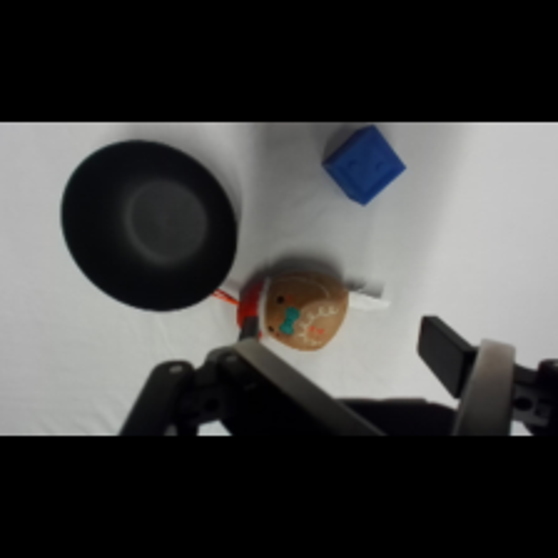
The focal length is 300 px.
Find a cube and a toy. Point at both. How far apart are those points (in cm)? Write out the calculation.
Cube: pixel (364, 163), depth: about 30.0 cm
Toy: pixel (302, 312), depth: about 32.9 cm
Offset in the image plane: about 16.3 cm
Depth offset = 32.9 - 30.0 = 2.9 cm
Distance = sqrt(offset in the image plane^2 + depth offset^2) = sqrt(16.3^2 + 2.9^2) = 16.6 cm
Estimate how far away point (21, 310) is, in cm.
39.8
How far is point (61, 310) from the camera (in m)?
0.400
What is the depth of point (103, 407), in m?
0.462
